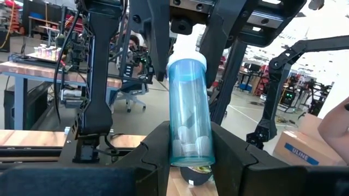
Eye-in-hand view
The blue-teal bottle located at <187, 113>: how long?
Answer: Approx. 69mm.
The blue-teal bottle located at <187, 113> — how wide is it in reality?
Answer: Approx. 22mm.
